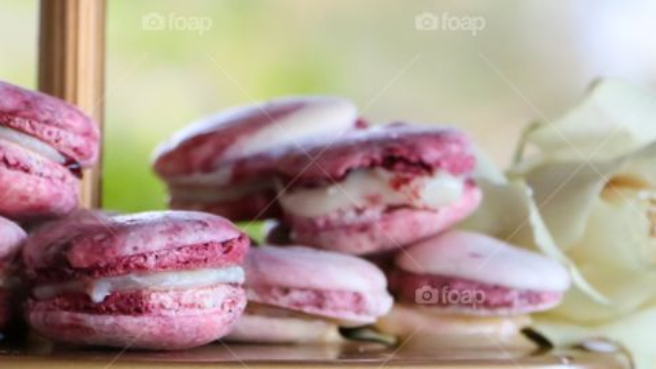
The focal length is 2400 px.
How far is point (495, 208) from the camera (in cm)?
59.2
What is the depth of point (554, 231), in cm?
58.7
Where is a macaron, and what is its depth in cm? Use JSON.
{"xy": [135, 279], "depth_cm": 49.3}
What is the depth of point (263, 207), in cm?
57.9
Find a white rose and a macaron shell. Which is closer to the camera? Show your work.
White rose: at (622, 219), depth ≈ 58.1 cm
Macaron shell: at (140, 317), depth ≈ 49.2 cm
Comparison: 49.2 < 58.1
Closer: macaron shell
